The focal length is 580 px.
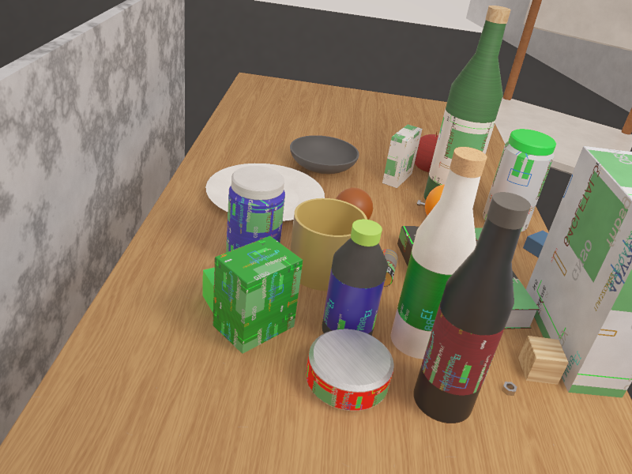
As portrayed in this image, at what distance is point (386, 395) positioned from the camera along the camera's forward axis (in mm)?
581

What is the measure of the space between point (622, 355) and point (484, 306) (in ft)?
0.670

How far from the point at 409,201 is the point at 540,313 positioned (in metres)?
0.301

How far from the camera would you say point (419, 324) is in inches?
23.89

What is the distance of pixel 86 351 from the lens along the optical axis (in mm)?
583

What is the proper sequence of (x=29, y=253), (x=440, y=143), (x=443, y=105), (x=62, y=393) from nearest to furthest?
(x=62, y=393) < (x=29, y=253) < (x=440, y=143) < (x=443, y=105)

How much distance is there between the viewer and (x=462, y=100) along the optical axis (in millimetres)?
832

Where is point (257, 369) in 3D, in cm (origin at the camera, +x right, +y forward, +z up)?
(-6.0, 59.0, -13.5)

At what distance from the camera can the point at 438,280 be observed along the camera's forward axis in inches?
22.59

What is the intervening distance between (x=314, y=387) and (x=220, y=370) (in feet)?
0.319

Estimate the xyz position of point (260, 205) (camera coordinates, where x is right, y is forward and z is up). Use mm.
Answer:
(-65, 673, 36)

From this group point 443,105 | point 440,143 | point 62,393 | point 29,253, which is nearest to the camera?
point 62,393

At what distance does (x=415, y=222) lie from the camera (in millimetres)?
878

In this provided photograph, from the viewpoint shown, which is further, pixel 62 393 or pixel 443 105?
pixel 443 105

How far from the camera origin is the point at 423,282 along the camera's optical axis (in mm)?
582

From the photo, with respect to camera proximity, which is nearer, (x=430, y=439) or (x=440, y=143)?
(x=430, y=439)

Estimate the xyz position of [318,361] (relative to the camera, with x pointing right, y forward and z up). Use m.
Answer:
(0.003, 0.561, -0.120)

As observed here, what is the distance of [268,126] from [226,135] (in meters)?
0.098

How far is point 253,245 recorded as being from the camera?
61.0 cm

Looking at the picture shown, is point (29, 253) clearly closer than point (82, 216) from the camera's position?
Yes

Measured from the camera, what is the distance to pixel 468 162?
520mm

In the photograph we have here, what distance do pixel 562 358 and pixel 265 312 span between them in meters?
0.315

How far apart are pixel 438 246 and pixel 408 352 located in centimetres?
14.0
